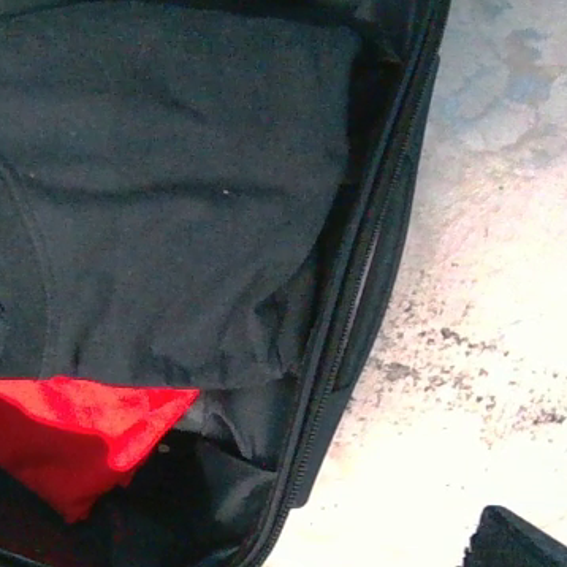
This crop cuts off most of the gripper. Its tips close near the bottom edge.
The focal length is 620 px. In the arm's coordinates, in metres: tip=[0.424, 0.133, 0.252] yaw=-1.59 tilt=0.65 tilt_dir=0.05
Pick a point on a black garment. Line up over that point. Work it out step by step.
Black garment: at (106, 160)
Where the gripper would land: (250, 473)
Offset right in the picture ≈ -0.059 m
Offset up in the picture ≈ 0.133 m
Picture right, in the arm's axes = (cos(yaw), sin(yaw)) = (cos(-1.59), sin(-1.59)) = (-0.019, -1.000)
Picture up, in the arm's axes = (-sin(yaw), cos(yaw)) = (1.000, -0.019)
Move = offset right × picture right + offset up × picture up = -0.059 × (-0.019, -1.000) + 0.133 × (1.000, -0.019) = (0.134, 0.056) m
Target = tip + move = (0.424, 0.133) + (0.134, 0.056) = (0.558, 0.189) m
Distance to move = √(0.134² + 0.056²) = 0.145 m
Lined up to begin with (within 0.02 m)? 0.145 ≥ 0.02, so no
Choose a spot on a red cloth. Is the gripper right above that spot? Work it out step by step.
Red cloth: at (27, 418)
Where the gripper would land: (250, 473)
Offset right in the picture ≈ -0.108 m
Offset up in the picture ≈ 0.024 m
Picture right, in the arm's axes = (cos(yaw), sin(yaw)) = (cos(-1.59), sin(-1.59)) = (-0.019, -1.000)
Picture up, in the arm's axes = (-sin(yaw), cos(yaw)) = (1.000, -0.019)
Move = offset right × picture right + offset up × picture up = -0.108 × (-0.019, -1.000) + 0.024 × (1.000, -0.019) = (0.026, 0.108) m
Target = tip + move = (0.424, 0.133) + (0.026, 0.108) = (0.450, 0.241) m
Distance to move = √(0.026² + 0.108²) = 0.111 m
Lined up (within 0.02 m)? 0.111 ≥ 0.02, so no
